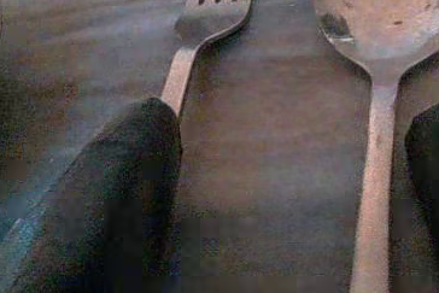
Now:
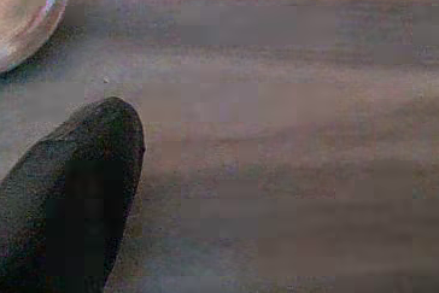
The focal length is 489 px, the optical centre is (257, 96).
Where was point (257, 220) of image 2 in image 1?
out of view
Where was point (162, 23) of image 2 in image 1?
out of view
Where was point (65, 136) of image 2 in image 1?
on the gripper
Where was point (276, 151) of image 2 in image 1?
out of view
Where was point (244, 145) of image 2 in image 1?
out of view
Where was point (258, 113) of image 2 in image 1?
out of view
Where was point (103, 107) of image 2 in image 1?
on the gripper
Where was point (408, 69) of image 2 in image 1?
out of view
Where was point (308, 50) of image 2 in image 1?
out of view
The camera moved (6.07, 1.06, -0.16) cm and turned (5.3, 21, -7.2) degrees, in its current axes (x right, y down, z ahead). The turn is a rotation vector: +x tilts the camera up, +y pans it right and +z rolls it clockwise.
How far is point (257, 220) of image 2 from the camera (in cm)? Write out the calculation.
Same point in image 1: out of view, so can't triangulate
Depth: about 10.5 cm
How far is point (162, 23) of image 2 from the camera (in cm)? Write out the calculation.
Same point in image 1: out of view, so can't triangulate
Depth: about 15.1 cm
